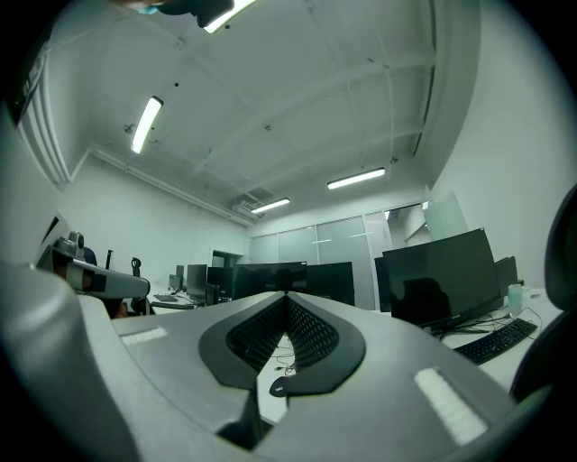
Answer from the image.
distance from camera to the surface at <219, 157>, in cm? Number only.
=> 265
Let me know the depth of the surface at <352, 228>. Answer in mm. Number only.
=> 2896
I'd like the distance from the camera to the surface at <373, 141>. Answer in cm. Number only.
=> 214
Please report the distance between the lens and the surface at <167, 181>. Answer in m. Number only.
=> 2.28
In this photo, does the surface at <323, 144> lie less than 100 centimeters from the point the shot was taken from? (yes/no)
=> No
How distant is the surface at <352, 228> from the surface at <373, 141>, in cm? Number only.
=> 188
